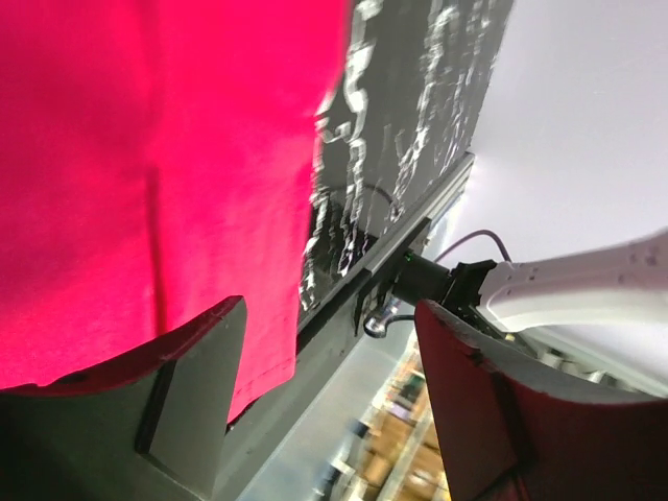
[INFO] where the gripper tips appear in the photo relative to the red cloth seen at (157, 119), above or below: below
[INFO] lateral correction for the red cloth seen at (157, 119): left
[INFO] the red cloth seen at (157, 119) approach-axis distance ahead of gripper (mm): 44
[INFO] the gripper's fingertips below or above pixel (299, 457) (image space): above
